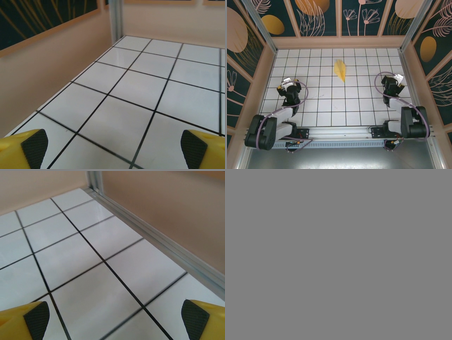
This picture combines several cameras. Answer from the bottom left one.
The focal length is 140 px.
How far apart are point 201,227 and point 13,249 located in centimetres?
35.8

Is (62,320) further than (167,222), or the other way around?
(167,222)

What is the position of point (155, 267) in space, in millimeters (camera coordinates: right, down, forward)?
(72, 17, 230)

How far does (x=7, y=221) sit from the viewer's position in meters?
0.347

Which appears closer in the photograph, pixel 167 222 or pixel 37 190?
pixel 167 222

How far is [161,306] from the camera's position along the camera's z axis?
18.8 cm

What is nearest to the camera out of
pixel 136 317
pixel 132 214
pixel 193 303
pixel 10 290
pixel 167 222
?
pixel 193 303

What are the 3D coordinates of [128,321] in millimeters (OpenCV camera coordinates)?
(21, 83, 180)

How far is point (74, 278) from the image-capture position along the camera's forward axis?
0.227 meters

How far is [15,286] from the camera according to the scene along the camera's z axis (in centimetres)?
22.4

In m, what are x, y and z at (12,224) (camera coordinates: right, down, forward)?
(-0.246, -0.082, 0.340)

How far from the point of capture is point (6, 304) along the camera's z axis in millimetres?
206

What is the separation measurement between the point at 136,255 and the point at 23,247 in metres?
0.230

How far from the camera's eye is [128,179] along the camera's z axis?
0.330 meters

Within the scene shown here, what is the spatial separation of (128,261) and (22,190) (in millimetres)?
366

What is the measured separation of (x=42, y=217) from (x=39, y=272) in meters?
0.177

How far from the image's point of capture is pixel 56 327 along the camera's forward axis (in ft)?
0.591

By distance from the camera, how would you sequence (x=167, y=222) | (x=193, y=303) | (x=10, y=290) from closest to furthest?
(x=193, y=303)
(x=10, y=290)
(x=167, y=222)

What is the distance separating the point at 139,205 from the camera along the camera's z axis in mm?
335

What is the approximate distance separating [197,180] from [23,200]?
426 mm

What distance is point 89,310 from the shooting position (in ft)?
0.630

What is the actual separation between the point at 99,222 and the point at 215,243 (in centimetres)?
22.8
